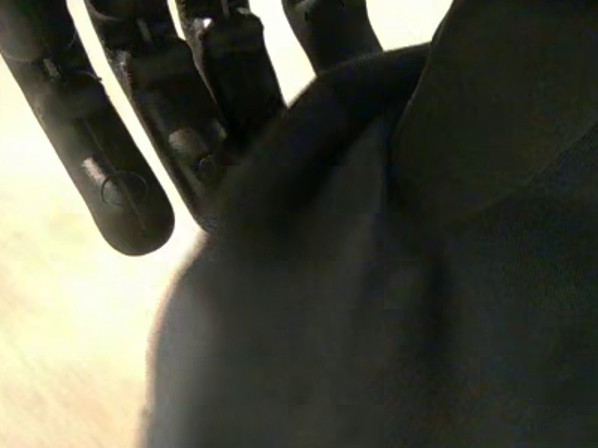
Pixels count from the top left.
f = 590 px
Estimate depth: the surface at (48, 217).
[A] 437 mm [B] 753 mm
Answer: [B]
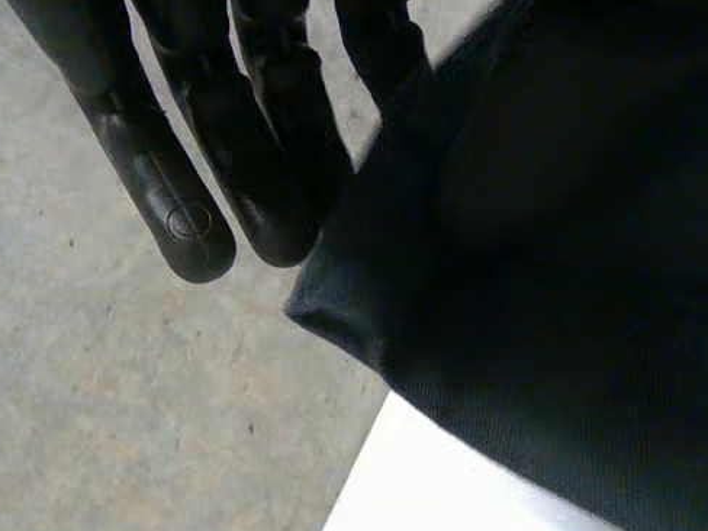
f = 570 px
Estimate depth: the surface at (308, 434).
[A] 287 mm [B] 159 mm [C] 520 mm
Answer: [C]
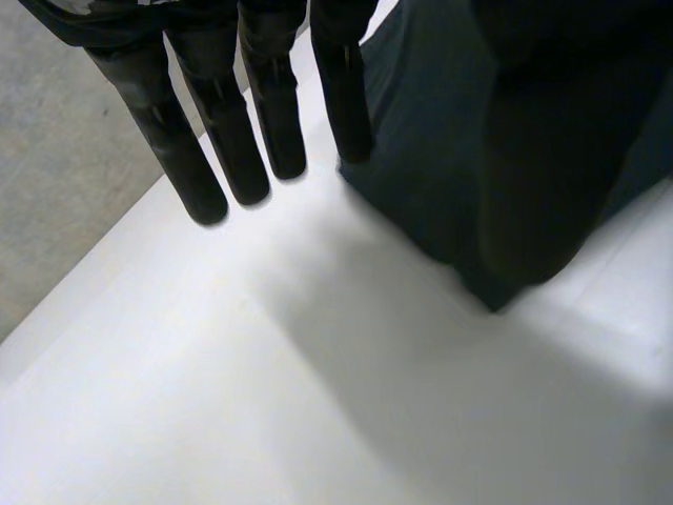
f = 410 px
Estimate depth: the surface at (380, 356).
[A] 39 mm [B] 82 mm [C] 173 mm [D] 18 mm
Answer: [C]
